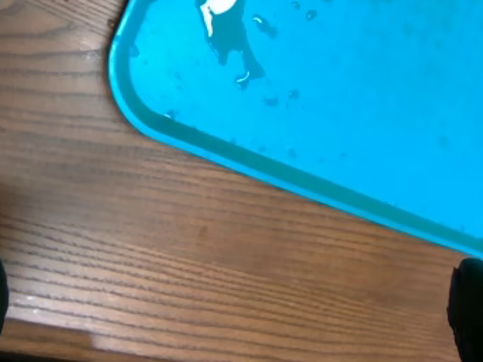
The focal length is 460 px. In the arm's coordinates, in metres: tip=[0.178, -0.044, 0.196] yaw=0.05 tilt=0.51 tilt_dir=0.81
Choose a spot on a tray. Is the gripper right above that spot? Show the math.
Tray: at (365, 23)
Going straight down, the gripper lands at: (100, 135)
Error right in the picture ≈ 0.193 m
Error up in the picture ≈ 0.076 m
Picture right, in the arm's axes = (cos(yaw), sin(yaw)) = (cos(0.05), sin(0.05)) = (0.999, 0.050)
Picture up, in the arm's axes = (-sin(yaw), cos(yaw)) = (-0.050, 0.999)
Move = error right × picture right + error up × picture up = 0.193 × (0.999, 0.050) + 0.076 × (-0.050, 0.999) = (0.189, 0.086) m
Target = tip + move = (0.178, -0.044) + (0.189, 0.086) = (0.367, 0.042) m
Length of the move = √(0.189² + 0.086²) = 0.208 m
Lined up (within 0.02 m)? 0.208 ≥ 0.02, so no
